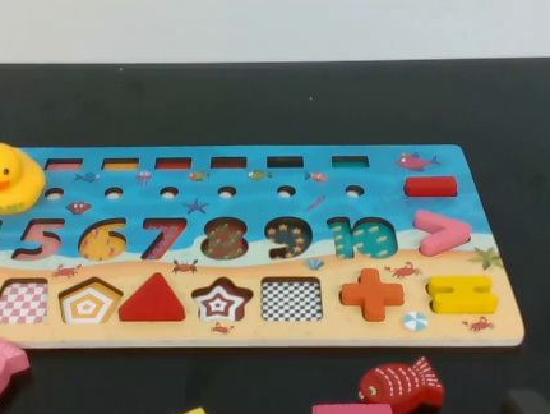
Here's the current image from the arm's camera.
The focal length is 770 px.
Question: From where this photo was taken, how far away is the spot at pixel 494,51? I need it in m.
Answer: 0.572 m, roughly.

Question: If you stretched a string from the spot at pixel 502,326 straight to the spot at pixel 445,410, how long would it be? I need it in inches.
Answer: 2.2 in

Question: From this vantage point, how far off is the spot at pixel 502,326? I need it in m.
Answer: Roughly 0.368 m.

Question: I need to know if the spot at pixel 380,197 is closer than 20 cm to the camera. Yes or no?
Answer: no

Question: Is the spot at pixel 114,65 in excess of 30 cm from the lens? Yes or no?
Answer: yes

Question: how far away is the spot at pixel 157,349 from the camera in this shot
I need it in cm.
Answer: I'd estimate 35.0 cm.

